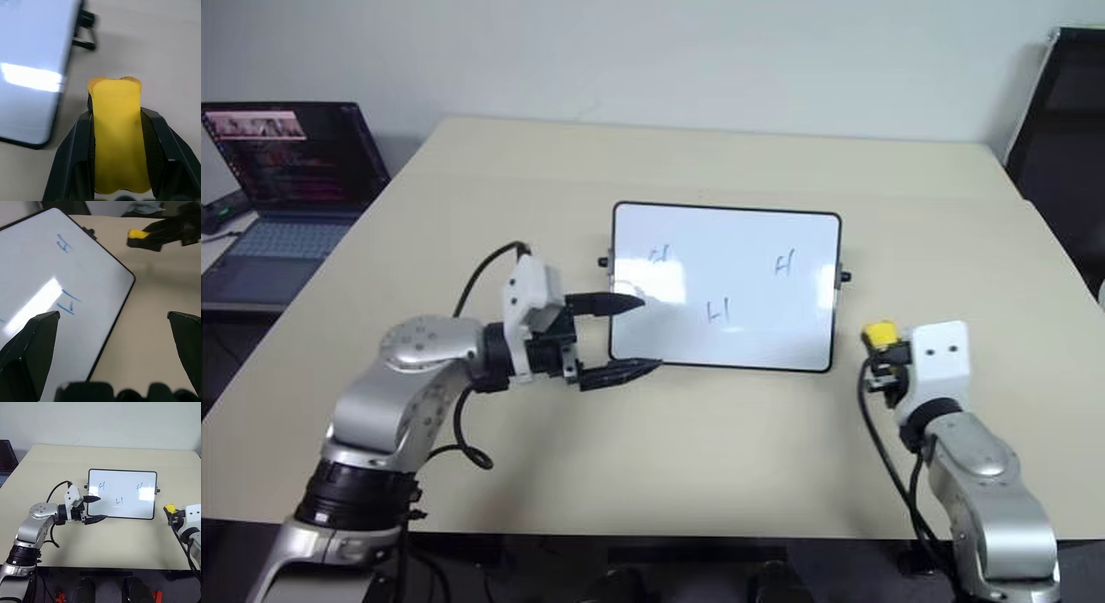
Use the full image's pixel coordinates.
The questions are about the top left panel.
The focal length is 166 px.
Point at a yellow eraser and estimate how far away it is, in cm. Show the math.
Position in the image: (117, 134)
Opposite edges: (116, 79), (122, 189)
Span in pixels = √((122 − 116)² + (189 − 79)²) = 110 px
Real span ≈ 5.8 cm
Depth = focal length × real span ÷ span in pixels = 166 × 5.8 ÷ 110 = 8.8 cm
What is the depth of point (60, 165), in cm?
6.0
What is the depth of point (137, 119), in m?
0.088
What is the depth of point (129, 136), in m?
0.084
